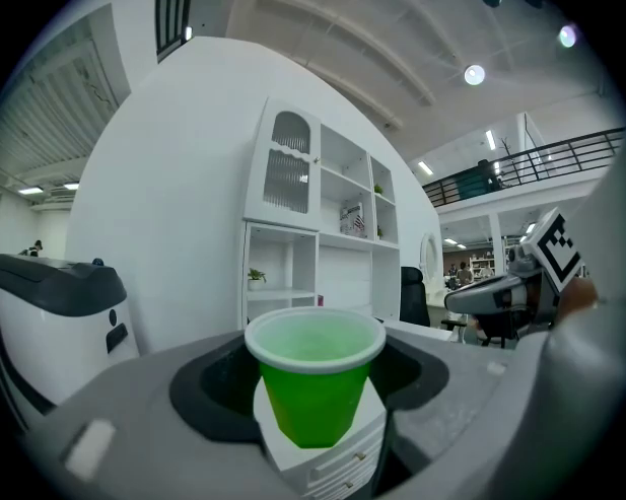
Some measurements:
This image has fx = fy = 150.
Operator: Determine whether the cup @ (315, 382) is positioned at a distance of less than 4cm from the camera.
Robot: No.
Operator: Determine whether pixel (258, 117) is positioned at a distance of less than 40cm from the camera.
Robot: No.
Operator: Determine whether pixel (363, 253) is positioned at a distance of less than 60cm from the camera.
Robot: No.
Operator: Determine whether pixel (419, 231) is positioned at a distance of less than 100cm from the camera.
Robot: No.
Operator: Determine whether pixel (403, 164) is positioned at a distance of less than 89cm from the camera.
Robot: No.
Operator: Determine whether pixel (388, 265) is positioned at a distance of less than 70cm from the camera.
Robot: No.
